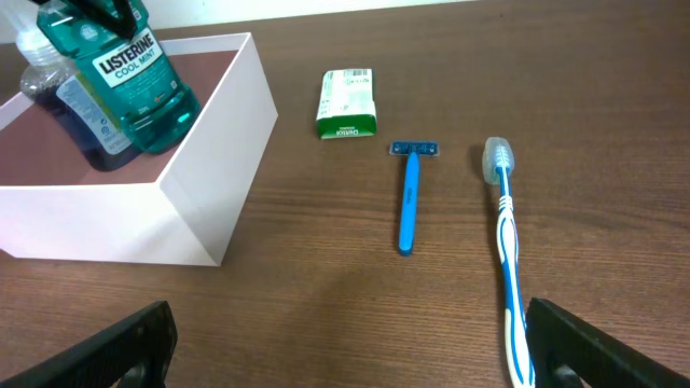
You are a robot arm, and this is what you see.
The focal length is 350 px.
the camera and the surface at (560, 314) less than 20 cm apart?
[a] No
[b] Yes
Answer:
b
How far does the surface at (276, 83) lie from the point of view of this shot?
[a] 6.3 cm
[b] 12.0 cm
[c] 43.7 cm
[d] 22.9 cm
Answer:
c
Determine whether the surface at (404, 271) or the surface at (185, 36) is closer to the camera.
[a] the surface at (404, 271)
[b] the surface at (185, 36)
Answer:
a
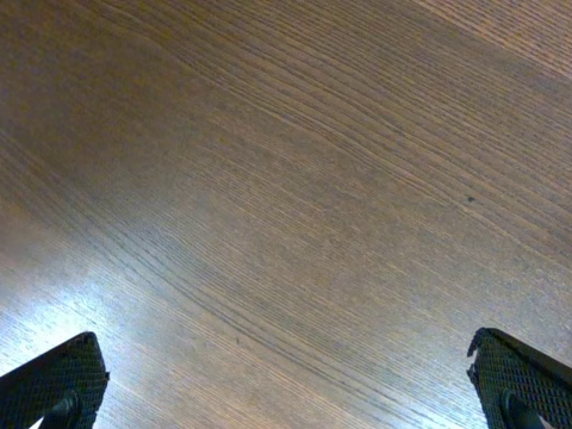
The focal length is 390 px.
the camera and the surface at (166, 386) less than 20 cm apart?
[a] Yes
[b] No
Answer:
b
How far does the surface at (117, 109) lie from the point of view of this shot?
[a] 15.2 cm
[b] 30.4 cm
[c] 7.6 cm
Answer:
b
